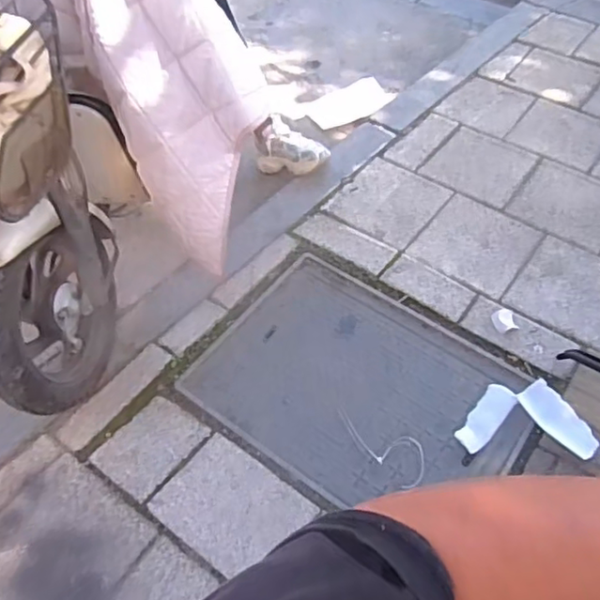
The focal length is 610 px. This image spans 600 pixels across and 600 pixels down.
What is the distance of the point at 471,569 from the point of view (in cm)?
30.9

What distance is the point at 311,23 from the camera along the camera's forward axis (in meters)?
2.244

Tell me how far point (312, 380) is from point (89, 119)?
0.658 m

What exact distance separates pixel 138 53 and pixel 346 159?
745 mm

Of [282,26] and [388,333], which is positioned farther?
[282,26]

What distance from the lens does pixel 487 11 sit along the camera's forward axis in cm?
224.9

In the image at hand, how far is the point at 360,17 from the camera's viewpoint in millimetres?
2258

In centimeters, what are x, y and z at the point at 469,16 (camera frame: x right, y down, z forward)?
(64.9, -108.6, 221.5)

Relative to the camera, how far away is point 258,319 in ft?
4.363

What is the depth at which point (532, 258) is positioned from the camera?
1.348 m

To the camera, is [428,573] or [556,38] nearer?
[428,573]

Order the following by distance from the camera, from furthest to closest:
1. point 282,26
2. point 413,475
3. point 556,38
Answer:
point 282,26 > point 556,38 > point 413,475

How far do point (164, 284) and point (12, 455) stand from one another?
1.425ft

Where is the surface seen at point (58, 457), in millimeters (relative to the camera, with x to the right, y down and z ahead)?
(-427, 281, 1177)

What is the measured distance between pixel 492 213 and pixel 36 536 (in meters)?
1.136

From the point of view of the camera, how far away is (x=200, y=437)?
46.19 inches

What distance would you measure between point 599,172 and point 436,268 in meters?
0.551

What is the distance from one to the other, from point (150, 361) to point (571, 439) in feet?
2.721

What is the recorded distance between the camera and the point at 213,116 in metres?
1.015

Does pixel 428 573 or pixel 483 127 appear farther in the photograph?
pixel 483 127

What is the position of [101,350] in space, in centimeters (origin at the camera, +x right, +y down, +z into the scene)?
(-38.8, 9.8, 127.7)

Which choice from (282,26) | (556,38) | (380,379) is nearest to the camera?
(380,379)

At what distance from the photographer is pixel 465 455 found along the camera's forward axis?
110.7cm
